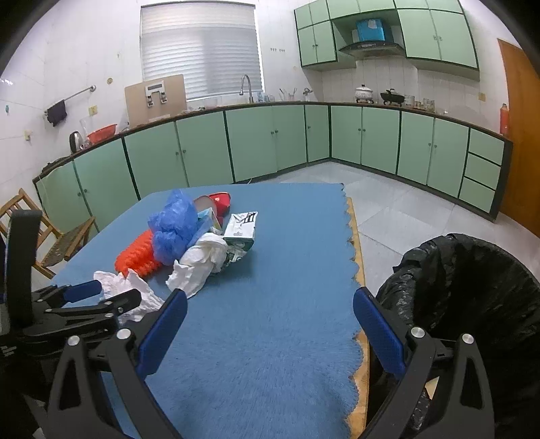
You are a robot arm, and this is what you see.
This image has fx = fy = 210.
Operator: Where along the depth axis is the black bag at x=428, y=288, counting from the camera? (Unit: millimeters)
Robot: 203
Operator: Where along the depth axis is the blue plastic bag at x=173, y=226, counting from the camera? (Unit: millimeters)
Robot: 227
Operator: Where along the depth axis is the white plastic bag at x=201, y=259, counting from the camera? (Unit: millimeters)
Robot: 223
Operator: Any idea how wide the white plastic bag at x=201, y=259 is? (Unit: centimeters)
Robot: 3.9
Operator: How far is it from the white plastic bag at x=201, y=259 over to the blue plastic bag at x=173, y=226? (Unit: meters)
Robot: 0.054
